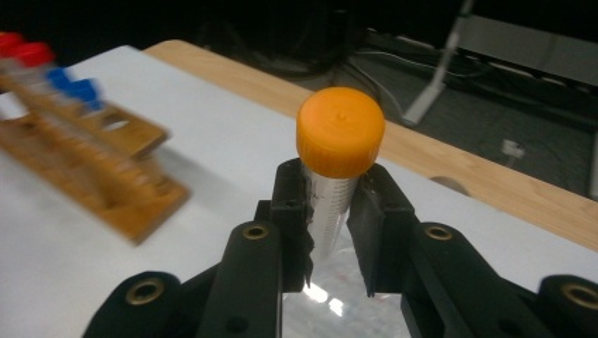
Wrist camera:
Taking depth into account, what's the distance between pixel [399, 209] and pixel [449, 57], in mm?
1611

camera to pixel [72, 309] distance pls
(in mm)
228

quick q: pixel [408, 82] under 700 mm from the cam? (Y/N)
N

